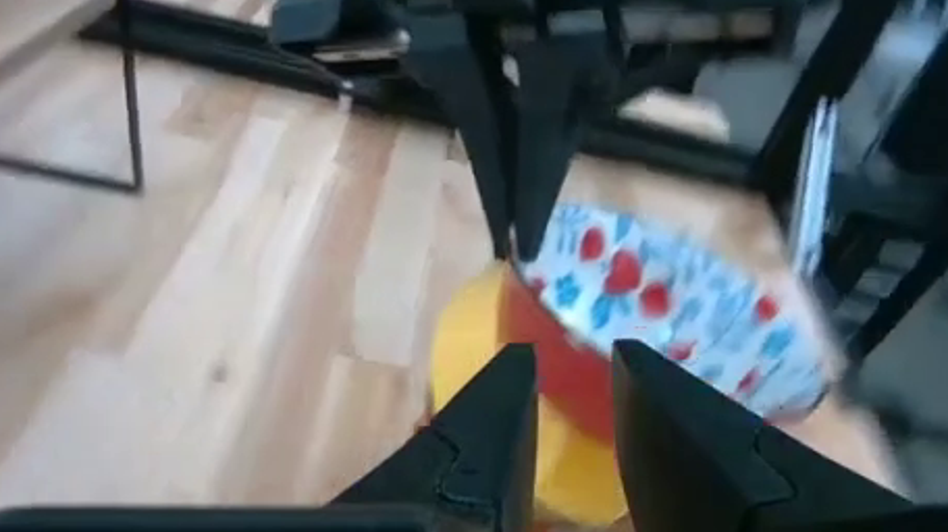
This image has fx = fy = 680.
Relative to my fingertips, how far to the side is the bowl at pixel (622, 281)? About 3.0 cm right.
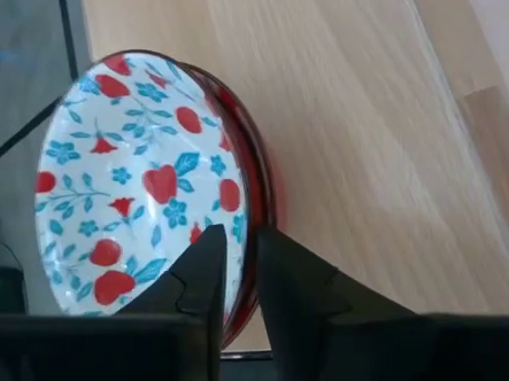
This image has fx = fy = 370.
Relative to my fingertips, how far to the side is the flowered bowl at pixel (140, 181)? About 3.9 cm left.
